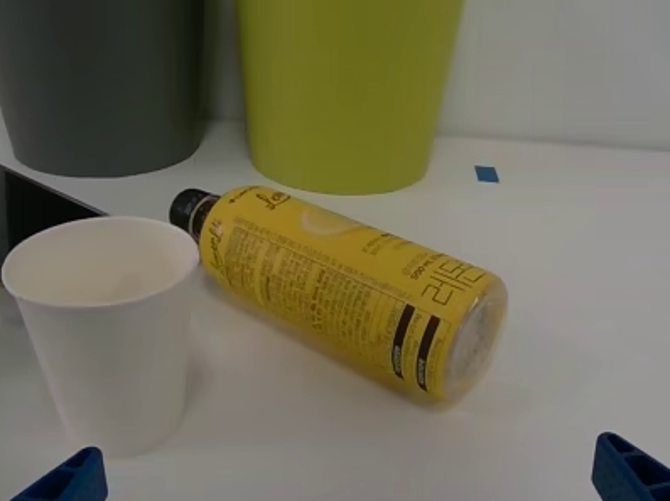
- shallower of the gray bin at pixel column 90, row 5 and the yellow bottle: the yellow bottle
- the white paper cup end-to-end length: 100 mm
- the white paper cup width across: 63 mm
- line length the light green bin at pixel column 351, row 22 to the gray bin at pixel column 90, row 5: 182 mm
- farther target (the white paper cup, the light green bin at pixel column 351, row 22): the light green bin
